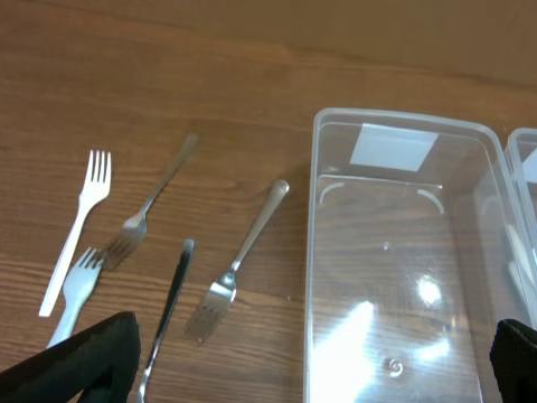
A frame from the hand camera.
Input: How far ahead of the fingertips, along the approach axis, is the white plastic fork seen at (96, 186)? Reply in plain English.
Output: 282 mm forward.
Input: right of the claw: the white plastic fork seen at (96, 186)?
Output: No.
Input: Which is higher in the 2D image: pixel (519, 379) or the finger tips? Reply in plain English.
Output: In the 2D image, the finger tips appear higher than pixel (519, 379).
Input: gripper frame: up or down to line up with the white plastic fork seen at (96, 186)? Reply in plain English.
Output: Go down.
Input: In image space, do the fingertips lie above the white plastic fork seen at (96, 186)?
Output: No.
